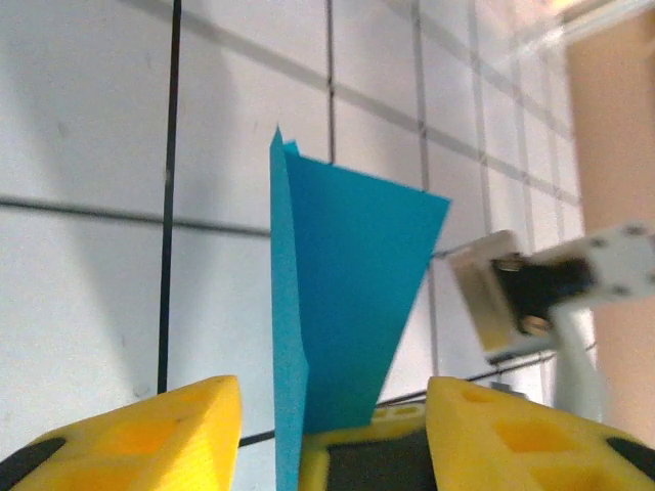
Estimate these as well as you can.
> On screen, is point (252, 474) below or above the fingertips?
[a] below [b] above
a
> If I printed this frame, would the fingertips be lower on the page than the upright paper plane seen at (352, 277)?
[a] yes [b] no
a
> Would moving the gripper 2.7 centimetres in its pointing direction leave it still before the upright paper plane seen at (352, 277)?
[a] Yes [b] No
a
